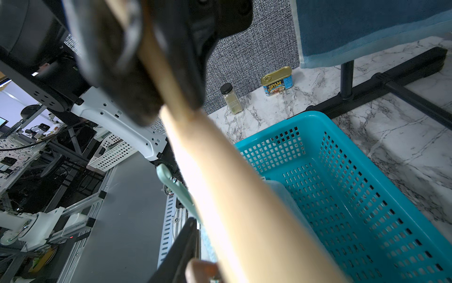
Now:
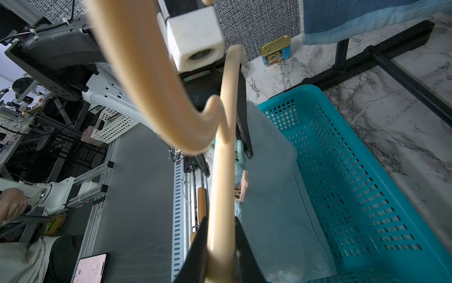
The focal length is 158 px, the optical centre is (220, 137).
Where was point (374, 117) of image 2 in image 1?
[395, 149]
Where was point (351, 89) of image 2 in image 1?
[362, 118]
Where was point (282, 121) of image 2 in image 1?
[286, 151]
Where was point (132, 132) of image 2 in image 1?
[130, 160]
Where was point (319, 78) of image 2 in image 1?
[324, 106]
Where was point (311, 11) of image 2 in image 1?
[309, 31]
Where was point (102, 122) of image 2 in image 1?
[102, 149]
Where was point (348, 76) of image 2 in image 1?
[357, 104]
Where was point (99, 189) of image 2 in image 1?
[85, 223]
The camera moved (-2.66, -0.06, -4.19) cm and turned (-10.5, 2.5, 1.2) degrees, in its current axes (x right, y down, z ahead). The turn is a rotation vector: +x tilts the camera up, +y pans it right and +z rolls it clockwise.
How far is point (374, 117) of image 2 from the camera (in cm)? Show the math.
Match in image 1: (395, 149)
Lens distortion: small
Corrected for the turn = (395, 149) rotated by (10.5, -2.5, -1.2) degrees = (381, 117)
Shift in x = 381 − 374 = 7 px, too small to triangulate
Estimated depth ≈ 36.1 cm
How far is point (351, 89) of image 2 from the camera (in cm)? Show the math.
Match in image 1: (362, 118)
Lens distortion: small
Corrected for the turn = (362, 118) rotated by (10.5, -2.5, -1.2) degrees = (355, 86)
Shift in x = 355 − 351 = 4 px, too small to triangulate
Estimated depth ≈ 41.0 cm
